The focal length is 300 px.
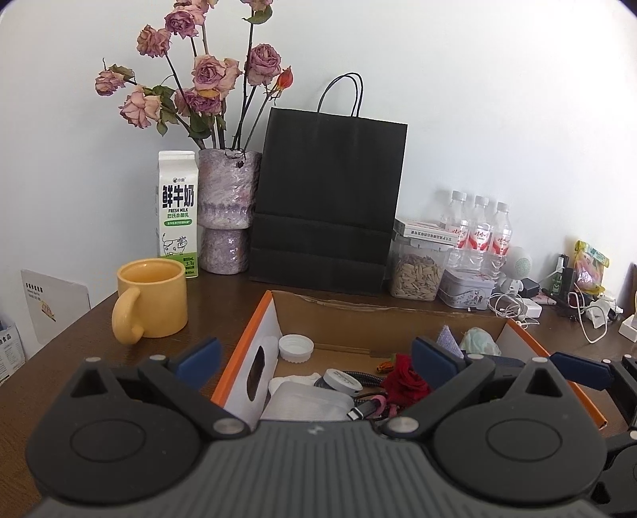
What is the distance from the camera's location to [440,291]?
574 millimetres

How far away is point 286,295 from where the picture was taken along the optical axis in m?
0.347

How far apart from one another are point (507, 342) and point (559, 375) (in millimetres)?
325

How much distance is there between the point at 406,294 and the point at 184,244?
42.6cm

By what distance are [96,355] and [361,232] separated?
45.8 cm

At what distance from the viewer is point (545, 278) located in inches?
25.42

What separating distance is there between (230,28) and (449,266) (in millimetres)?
737

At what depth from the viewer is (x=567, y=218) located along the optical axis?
61.0 cm

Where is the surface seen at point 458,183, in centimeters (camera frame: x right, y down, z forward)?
(32.1, -18.6, 60.4)

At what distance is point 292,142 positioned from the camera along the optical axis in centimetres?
49.5

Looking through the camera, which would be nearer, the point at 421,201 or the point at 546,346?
the point at 546,346

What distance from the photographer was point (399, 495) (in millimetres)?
38

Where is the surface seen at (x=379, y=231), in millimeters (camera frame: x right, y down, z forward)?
(113, -62, 525)

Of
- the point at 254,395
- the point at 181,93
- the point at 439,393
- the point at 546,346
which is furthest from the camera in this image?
the point at 181,93

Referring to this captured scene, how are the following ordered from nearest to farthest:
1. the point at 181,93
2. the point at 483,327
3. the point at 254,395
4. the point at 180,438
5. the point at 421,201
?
the point at 180,438
the point at 254,395
the point at 483,327
the point at 181,93
the point at 421,201

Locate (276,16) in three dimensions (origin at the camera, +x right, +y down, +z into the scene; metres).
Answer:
(-0.091, -0.567, 0.493)

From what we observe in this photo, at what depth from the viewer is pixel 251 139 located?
569mm

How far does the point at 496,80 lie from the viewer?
1.703 ft

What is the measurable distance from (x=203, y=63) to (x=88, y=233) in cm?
60.1

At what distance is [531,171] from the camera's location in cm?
58.1

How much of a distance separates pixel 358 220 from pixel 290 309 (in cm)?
24.1

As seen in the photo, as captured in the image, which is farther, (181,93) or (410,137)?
(410,137)
